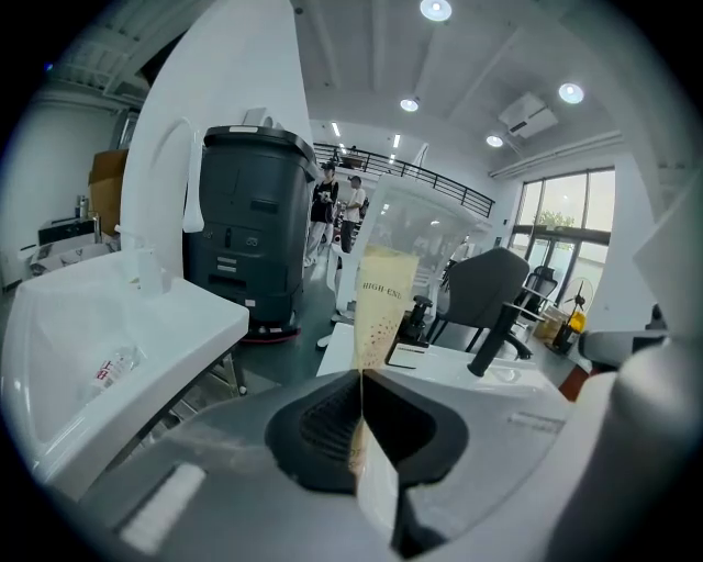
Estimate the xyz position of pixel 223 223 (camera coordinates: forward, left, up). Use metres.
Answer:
(0.573, 0.559, 0.257)

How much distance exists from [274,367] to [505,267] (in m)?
1.147

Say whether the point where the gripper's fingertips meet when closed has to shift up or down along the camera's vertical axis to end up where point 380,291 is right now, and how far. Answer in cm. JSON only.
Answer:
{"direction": "up", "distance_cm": 4.8}

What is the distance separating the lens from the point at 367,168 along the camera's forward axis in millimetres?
4789

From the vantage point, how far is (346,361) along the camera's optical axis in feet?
0.904

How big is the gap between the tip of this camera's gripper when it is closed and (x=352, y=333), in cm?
24.6

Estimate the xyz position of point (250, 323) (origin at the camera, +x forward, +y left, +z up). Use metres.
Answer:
(0.743, 0.523, -0.199)

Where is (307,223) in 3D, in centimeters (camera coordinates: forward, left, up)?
(88.6, 27.2, 34.1)

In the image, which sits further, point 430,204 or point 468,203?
point 468,203

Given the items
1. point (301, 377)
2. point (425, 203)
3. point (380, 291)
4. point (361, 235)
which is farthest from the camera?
point (301, 377)

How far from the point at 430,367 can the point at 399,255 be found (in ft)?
0.948

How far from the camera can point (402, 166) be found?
4.781m

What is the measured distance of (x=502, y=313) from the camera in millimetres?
277

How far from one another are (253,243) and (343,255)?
1.285ft

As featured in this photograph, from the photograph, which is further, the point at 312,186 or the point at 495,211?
the point at 495,211

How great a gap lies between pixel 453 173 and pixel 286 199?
608.7 cm

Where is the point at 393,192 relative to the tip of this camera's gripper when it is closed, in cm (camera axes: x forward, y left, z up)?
(38.2, -11.7, 35.0)

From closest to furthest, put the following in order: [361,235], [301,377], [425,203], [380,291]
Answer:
[380,291] → [425,203] → [361,235] → [301,377]

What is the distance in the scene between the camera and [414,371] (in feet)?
0.938

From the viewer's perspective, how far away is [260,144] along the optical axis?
1.634 ft

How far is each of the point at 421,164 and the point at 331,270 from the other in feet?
18.897

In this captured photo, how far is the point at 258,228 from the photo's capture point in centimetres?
61.9

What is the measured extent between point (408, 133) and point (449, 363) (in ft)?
21.994

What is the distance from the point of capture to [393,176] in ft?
1.498

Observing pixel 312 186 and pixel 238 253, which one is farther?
pixel 312 186

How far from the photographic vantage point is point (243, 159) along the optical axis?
50.9 cm

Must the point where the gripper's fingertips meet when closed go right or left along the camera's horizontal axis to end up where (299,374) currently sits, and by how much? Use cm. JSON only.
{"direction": "left", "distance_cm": 27.2}
